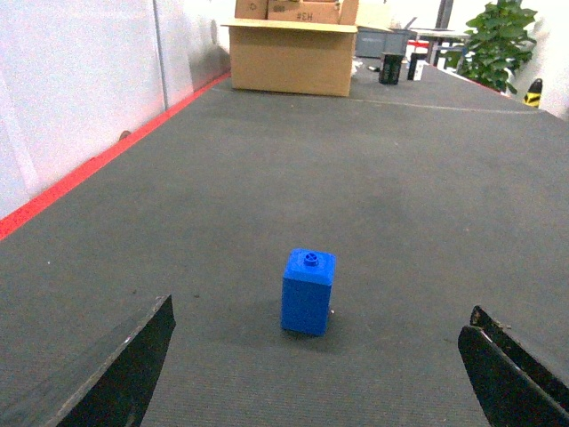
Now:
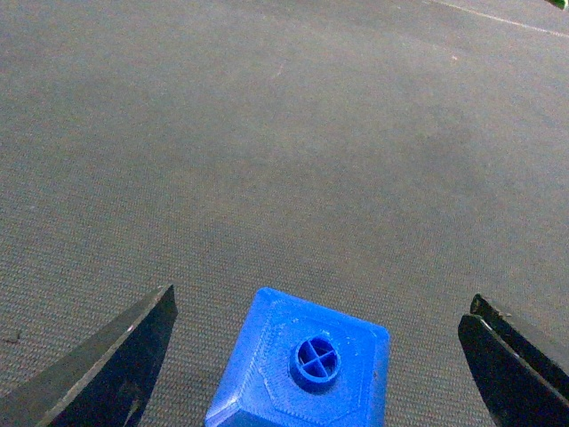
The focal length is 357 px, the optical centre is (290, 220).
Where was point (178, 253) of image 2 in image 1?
[254, 262]
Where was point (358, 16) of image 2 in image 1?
[329, 124]
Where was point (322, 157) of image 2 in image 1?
[314, 215]
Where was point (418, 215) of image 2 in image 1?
[367, 235]
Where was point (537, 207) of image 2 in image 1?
[436, 224]
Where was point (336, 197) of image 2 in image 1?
[323, 232]
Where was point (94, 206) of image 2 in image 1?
[211, 249]
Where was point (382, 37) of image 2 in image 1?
[346, 137]
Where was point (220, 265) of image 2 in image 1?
[273, 264]
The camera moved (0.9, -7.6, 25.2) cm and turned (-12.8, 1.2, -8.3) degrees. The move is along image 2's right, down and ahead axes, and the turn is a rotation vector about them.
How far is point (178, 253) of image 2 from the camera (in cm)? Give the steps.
In image 1: (254, 262)
Lens distortion: small
With the camera's turn undone = (254, 262) rotated by (12.8, -1.2, 8.3) degrees = (246, 176)
Parallax in y = 176 - 253 = -77 px
Pixels from centre = 176 - 220 = -44 px
Depth = (focal length · move down - pixels from centre · move ahead) / parallax = (357 · (-7.6) - (-44) · 25.2) / (-77) = (-2713.2 - (-1108.8)) / (-77) = -1604.4 / (-77) = 20.8 cm
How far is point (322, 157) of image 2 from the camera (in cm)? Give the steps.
In image 1: (314, 215)
Lens distortion: small
With the camera's turn undone = (314, 215) rotated by (12.8, -1.2, 8.3) degrees = (313, 137)
Parallax in y = 137 - 157 = -20 px
Pixels from centre = 137 - 220 = -83 px
Depth = (focal length · move down - pixels from centre · move ahead) / parallax = (357 · (-7.6) - (-83) · 25.2) / (-20) = (-2713.2 - (-2091.6)) / (-20) = -621.6 / (-20) = 31.1 cm
